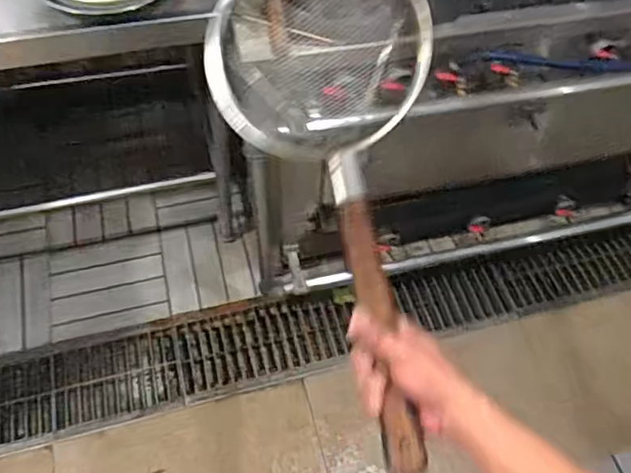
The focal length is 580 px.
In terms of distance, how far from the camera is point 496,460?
1.671ft

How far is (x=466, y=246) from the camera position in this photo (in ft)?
5.35

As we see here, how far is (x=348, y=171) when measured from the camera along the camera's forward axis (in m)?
0.74

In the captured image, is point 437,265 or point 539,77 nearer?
point 539,77

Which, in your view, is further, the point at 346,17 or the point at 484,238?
the point at 484,238

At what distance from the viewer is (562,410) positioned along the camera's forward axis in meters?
1.56

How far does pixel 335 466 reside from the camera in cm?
138.9

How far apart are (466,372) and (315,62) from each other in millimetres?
997

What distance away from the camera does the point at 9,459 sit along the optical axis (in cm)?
137.1

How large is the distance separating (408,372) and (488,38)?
28.96 inches

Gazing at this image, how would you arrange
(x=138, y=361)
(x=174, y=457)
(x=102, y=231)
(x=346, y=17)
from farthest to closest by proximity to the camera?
(x=102, y=231), (x=138, y=361), (x=174, y=457), (x=346, y=17)

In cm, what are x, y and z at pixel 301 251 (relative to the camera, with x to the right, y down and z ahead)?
(-3.4, 3.7, 149.2)

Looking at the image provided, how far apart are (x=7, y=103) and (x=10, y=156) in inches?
6.14

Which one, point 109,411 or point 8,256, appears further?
point 8,256

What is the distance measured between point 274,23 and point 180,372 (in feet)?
2.99

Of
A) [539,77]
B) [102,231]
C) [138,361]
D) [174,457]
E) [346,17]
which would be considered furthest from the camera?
[102,231]

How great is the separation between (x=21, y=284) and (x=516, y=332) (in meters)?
1.33

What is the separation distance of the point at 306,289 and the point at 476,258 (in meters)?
0.53

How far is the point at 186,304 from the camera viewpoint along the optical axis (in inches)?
63.14

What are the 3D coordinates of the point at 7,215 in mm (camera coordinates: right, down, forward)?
(-853, -60, 1636)

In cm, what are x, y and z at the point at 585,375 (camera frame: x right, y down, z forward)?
(71.4, 36.5, 154.6)

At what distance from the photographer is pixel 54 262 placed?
5.335 feet

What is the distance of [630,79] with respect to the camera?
122.6cm
